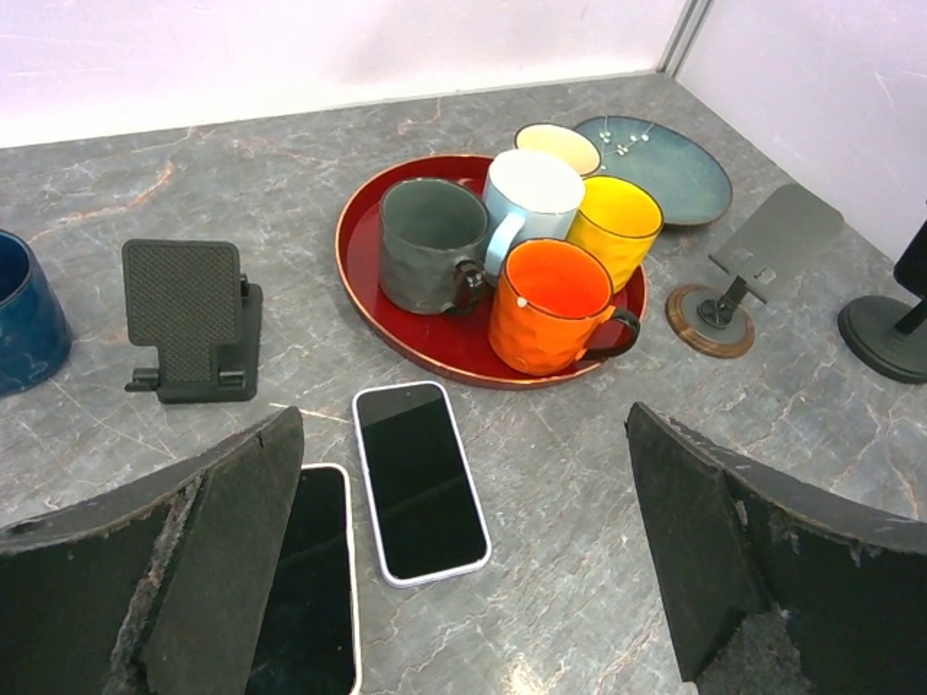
Query: What side-to-side motion aligns the claw with the blue cup seen at (34, 326) (inches)? Positive means left.
Result: +11.4
Query: What side-to-side motion aligns the claw with the black phone stand seen at (191, 303) (inches)? Count left as positive.
Result: +7.0
Query: Distance the end effector must still advance to draw level with the black phone stand seen at (191, 303) (inches)?
Result: 6.8
